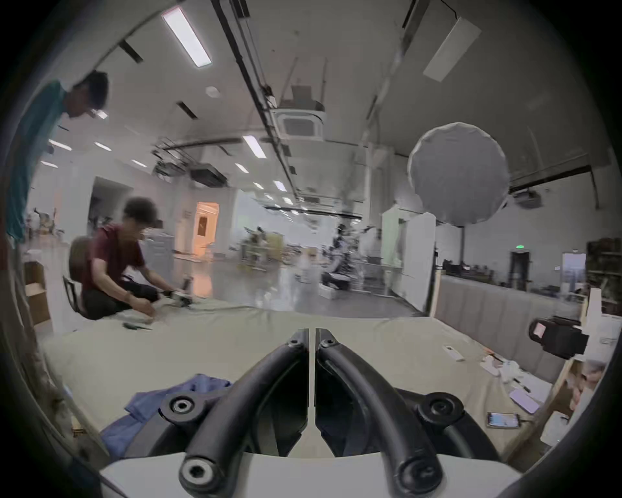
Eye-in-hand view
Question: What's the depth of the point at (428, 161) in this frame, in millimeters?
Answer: approximately 1104 millimeters

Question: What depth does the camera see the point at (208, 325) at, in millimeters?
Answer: approximately 802 millimeters

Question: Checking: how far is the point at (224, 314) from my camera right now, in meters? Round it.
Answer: approximately 0.99 meters

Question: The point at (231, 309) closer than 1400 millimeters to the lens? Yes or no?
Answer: yes

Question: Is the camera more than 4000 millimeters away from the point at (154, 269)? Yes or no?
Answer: no

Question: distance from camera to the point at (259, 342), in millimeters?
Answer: approximately 754 millimeters

